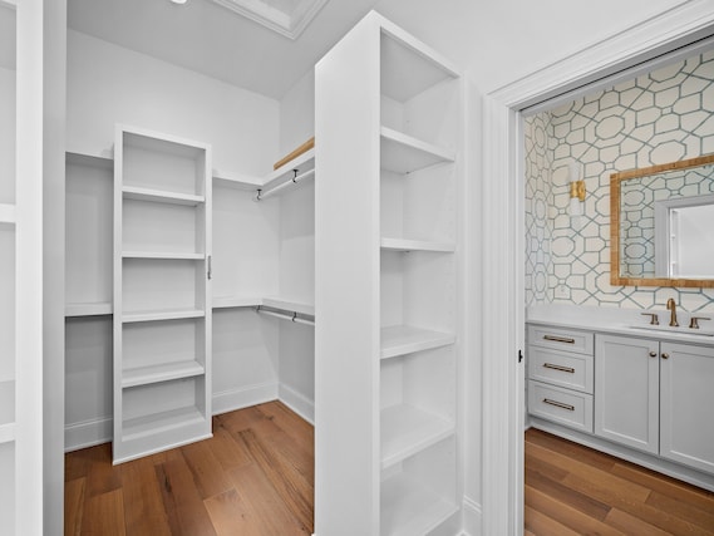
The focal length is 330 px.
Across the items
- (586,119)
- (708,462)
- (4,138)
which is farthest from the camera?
(586,119)

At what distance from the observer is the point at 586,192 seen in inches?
111

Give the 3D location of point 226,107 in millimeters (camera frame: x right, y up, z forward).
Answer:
(-1118, 1373, 2819)

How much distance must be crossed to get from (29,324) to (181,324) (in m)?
1.98

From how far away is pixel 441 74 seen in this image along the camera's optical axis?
1492 millimetres

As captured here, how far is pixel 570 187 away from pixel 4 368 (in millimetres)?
3522

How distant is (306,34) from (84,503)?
3.03 m

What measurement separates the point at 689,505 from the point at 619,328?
97cm

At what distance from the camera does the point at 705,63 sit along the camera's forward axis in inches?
86.0

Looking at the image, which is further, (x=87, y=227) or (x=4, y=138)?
(x=87, y=227)

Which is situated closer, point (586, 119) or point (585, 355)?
point (585, 355)

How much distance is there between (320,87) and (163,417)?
2.43 meters

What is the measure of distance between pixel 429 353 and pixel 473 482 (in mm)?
598

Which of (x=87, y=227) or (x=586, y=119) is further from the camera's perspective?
(x=586, y=119)

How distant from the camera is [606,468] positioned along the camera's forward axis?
213 cm

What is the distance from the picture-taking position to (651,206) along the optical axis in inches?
97.9

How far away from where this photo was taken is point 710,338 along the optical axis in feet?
6.18

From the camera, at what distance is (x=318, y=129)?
60.1 inches

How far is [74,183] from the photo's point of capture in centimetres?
220

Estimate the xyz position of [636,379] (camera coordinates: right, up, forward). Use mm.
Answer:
(1791, -715, 2140)

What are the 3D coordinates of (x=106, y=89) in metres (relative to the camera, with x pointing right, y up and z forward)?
(-1.77, 1.26, 2.31)

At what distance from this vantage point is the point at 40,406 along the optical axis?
732 mm

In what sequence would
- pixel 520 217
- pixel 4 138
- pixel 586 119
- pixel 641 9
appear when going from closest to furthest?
pixel 4 138 < pixel 641 9 < pixel 520 217 < pixel 586 119
